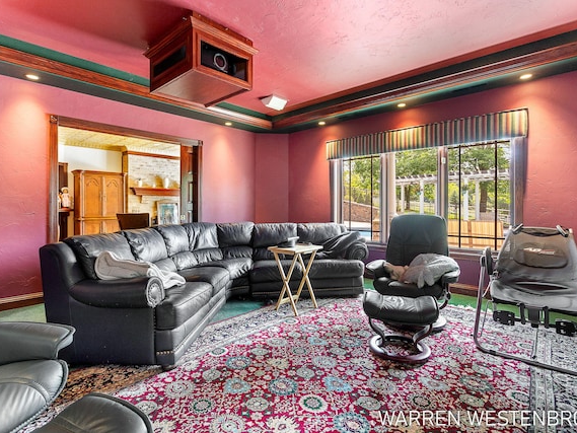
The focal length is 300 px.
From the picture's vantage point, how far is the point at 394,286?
2.87m

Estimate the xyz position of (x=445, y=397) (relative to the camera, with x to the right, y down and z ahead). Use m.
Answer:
(0.97, 1.11, 1.84)

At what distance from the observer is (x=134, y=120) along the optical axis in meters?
4.36

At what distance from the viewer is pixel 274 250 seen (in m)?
3.55

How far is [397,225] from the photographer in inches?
139

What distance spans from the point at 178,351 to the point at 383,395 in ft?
4.81

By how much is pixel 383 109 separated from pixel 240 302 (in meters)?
3.46

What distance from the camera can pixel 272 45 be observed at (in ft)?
10.1

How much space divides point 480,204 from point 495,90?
1418mm

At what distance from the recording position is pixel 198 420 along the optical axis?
166 centimetres

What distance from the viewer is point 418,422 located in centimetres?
164

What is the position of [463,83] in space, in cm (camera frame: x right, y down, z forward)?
(204, -154, 348)

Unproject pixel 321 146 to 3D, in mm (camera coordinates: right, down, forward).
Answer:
(618, -1283, 5556)

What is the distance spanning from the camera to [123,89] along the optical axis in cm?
380

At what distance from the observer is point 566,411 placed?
5.55ft

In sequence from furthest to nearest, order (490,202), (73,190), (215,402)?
(73,190) > (490,202) > (215,402)

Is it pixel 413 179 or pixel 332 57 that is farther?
pixel 413 179

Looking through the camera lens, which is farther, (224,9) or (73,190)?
(73,190)

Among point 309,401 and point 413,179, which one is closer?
point 309,401

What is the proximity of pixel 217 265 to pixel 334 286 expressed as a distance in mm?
1505

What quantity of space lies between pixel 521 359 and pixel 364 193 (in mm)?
3333

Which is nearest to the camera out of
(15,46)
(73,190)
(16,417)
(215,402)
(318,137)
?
(16,417)

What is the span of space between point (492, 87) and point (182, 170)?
4628 millimetres
